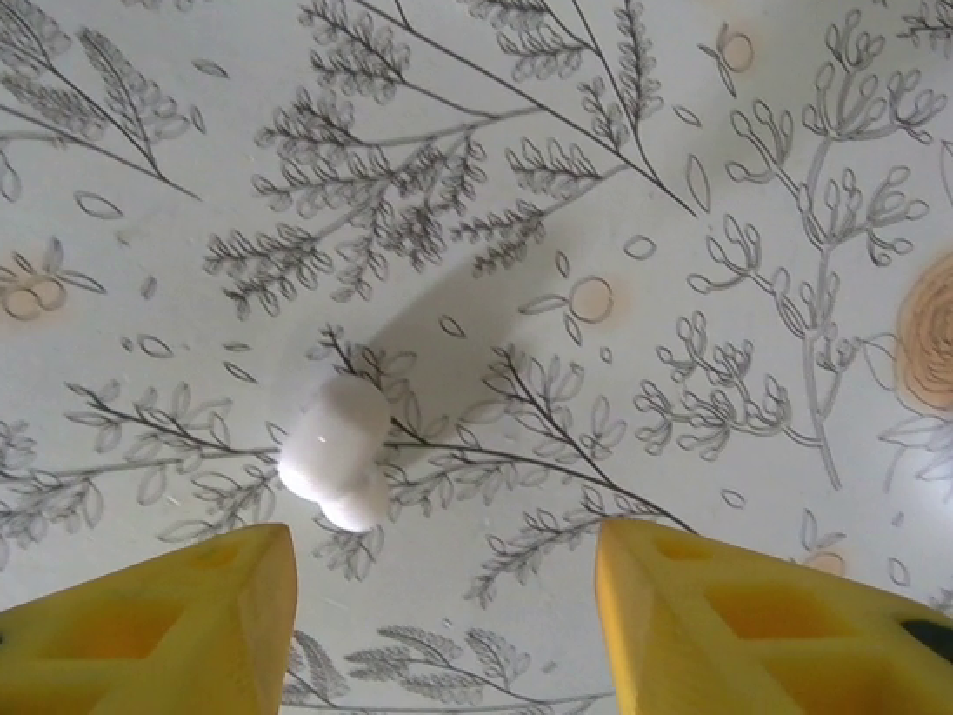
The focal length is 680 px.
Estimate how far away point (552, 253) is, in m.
0.126
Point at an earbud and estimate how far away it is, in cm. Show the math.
Pixel: (327, 458)
Edges: (333, 522), (336, 376)
Size in the image = sqrt((336 - 333)^2 + (522 - 376)^2) = 146 px
Real size: about 2.6 cm
Depth = focal length * real size / size in the image = 680 * 2.6 / 146 = 12.1 cm
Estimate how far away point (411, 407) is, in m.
0.124
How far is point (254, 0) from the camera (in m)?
0.105
